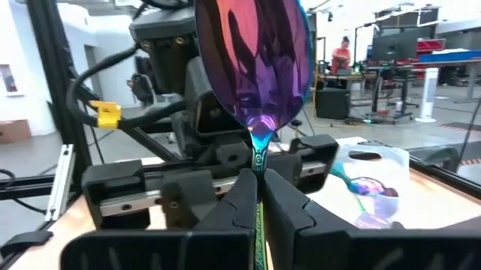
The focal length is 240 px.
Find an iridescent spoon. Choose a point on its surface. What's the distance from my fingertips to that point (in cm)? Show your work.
Where the fingertips would meet: at (262, 177), depth ≈ 10.9 cm
Iridescent spoon: at (252, 31), depth ≈ 8.3 cm
Ahead = object depth − fingertip depth = 8.3 − 10.9 = -2.6 cm
Right of the fingertips ≈ -0.6 cm
Down from the fingertips ≈ -5.5 cm
Total distance = √(ahead² + right² + down²) = √((-2.6)² + (-0.6)² + (-5.5)²) = 6.1 cm
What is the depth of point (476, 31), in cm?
424.9
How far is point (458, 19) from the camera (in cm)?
430.1
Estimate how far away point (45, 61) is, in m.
0.449
